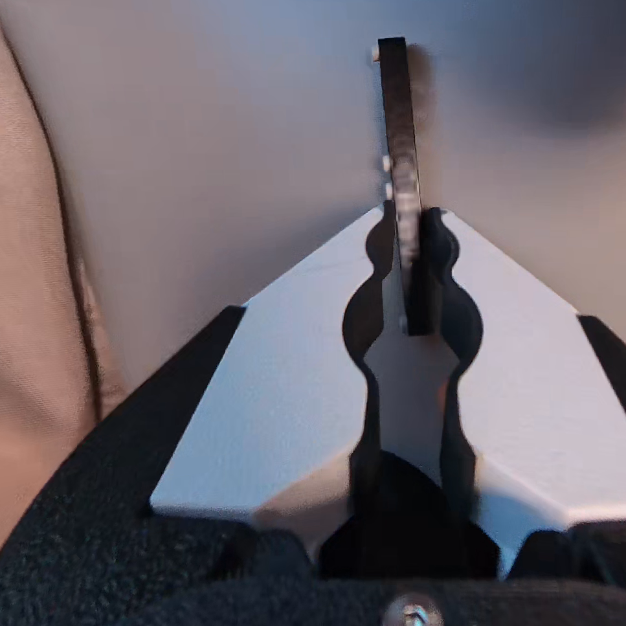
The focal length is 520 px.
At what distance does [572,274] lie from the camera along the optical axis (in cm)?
12.5

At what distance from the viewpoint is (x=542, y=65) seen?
11.9cm

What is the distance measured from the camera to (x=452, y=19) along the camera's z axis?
0.133 meters

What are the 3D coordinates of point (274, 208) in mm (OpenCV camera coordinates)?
(-11, -39, 192)

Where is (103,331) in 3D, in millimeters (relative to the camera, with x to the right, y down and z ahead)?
(-95, 6, 280)

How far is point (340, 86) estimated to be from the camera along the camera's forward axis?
16.3 centimetres

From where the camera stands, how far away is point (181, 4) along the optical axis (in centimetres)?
20.4

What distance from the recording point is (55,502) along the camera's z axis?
7.4 centimetres

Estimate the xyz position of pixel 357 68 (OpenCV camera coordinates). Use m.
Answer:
(0.015, -0.077, 0.157)

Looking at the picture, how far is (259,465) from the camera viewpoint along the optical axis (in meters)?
0.074

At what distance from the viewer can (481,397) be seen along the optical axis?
0.076 meters

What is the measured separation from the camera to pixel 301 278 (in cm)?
10.6

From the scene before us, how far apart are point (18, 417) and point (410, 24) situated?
23.4 centimetres

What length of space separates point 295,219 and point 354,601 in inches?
5.73
